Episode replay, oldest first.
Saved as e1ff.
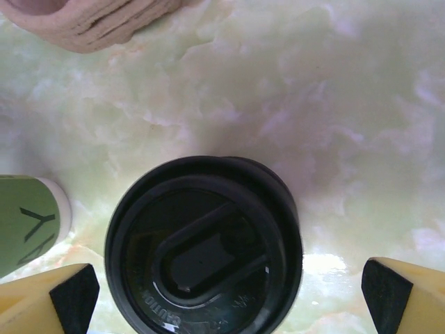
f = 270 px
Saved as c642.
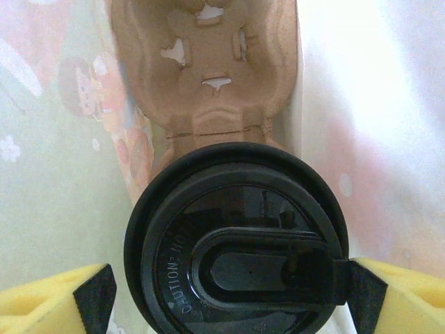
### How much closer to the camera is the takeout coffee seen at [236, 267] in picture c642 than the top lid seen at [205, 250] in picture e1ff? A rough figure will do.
1in

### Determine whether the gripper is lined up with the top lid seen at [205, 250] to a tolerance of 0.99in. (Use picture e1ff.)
yep

